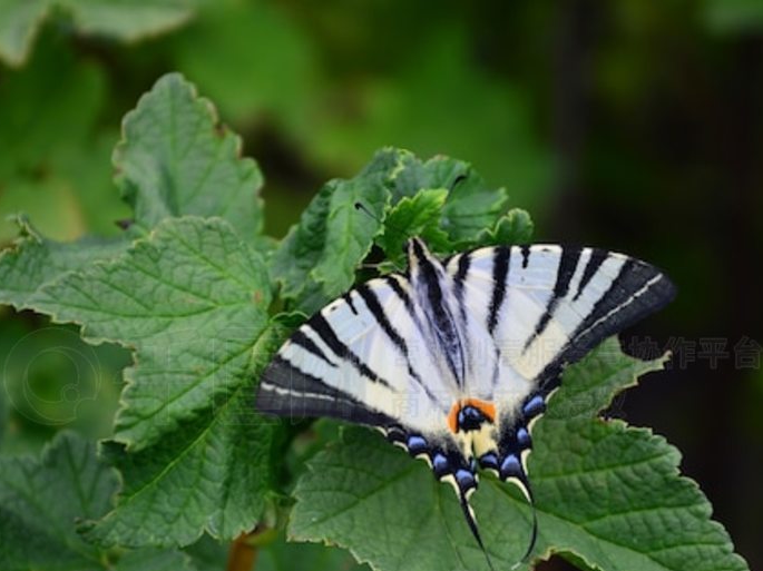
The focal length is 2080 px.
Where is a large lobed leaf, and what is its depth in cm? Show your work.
Position in the image: (576, 511)
Opposite edges: (295, 508), (726, 534)
Size in the image = √((726 − 295)² + (534 − 508)²) = 432 px
Real size ≈ 6.4 cm
Distance = focal length × real size ÷ size in the image = 2080 × 6.4 ÷ 432 = 30.8 cm
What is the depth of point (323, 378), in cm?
30.7
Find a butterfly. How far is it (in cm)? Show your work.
Position in the image: (461, 355)
Opposite edges: (258, 410), (673, 286)
Size in the image = √((673 − 258)² + (410 − 286)²) = 433 px
Real size ≈ 6.7 cm
Distance = focal length × real size ÷ size in the image = 2080 × 6.7 ÷ 433 = 32.2 cm
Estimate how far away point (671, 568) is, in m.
0.305
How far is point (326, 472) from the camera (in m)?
0.308
